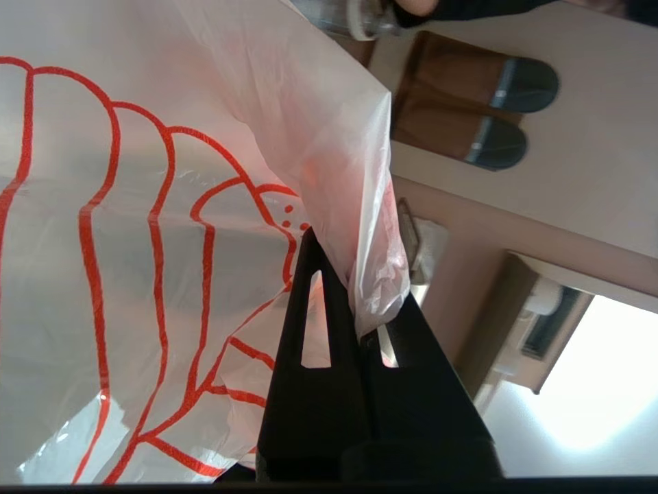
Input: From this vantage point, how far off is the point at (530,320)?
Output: 96.7 centimetres.
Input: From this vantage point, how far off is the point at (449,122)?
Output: 92.1 centimetres.
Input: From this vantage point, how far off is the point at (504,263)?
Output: 102.3 centimetres.
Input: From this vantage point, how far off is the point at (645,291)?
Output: 99.9 centimetres.
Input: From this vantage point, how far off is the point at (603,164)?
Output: 93.0 centimetres.
